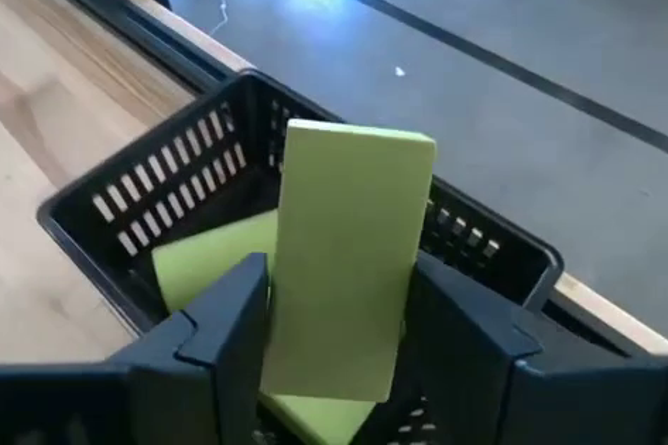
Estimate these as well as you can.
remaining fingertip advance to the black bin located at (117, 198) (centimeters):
9
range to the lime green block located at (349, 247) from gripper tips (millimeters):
16
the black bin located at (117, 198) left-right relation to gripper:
left
